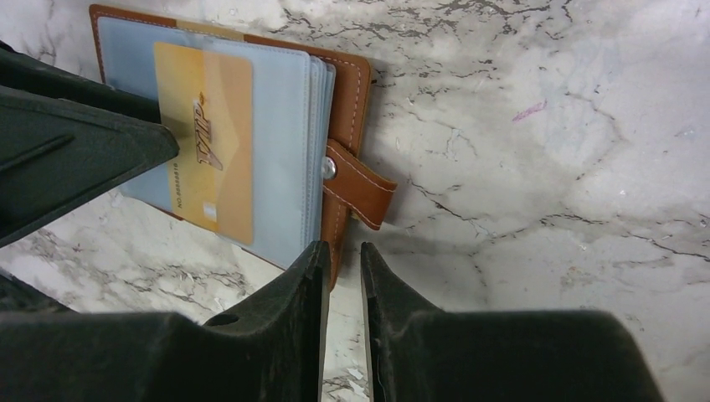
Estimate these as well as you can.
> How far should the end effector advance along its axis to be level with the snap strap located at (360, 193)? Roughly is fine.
approximately 1 centimeter
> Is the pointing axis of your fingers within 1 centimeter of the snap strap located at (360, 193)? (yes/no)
no
